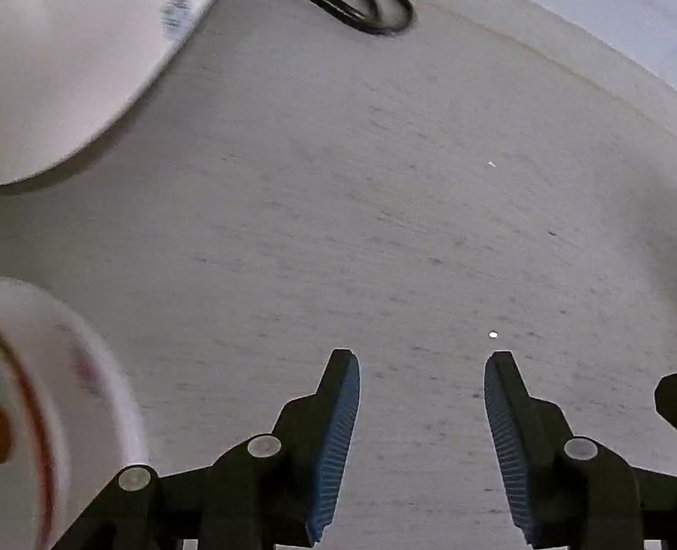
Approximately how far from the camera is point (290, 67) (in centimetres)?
28.5

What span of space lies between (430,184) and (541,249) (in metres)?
0.085

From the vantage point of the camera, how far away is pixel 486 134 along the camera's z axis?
0.291m

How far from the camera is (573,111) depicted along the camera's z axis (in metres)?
0.315

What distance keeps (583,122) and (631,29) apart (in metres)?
0.106

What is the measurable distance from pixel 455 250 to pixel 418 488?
13.9cm

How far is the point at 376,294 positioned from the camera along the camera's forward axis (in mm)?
246

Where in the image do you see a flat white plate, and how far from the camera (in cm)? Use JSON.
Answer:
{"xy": [111, 411], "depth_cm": 20.5}

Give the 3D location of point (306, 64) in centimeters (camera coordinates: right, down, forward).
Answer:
(-2.6, -14.4, 28.7)

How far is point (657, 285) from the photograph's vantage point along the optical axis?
276 millimetres

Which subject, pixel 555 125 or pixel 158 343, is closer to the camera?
pixel 158 343

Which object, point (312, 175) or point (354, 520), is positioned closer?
point (354, 520)

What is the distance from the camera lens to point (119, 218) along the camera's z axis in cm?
23.9

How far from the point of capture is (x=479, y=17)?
12.86 inches

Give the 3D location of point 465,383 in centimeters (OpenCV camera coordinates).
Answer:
(6.9, 6.1, 23.7)

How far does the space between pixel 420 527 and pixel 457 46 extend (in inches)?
13.34

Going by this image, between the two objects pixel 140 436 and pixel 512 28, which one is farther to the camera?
pixel 512 28

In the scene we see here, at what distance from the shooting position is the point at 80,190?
0.240 m
